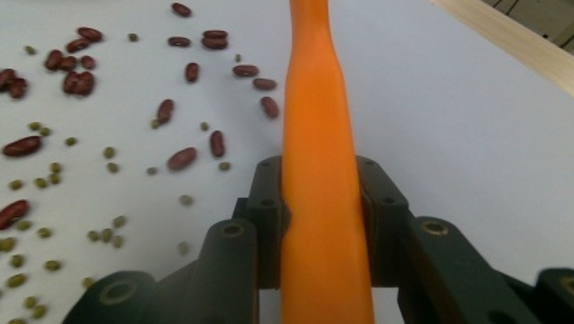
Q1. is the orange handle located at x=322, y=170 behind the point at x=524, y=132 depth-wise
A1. Nope.

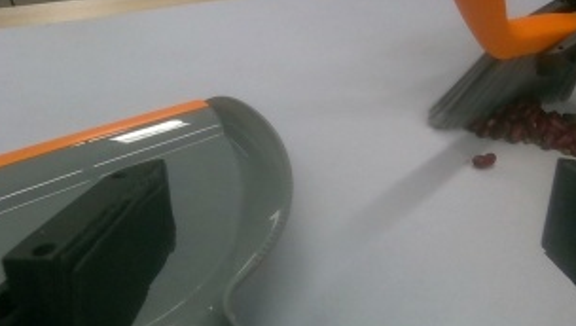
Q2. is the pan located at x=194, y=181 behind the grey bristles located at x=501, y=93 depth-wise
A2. Nope.

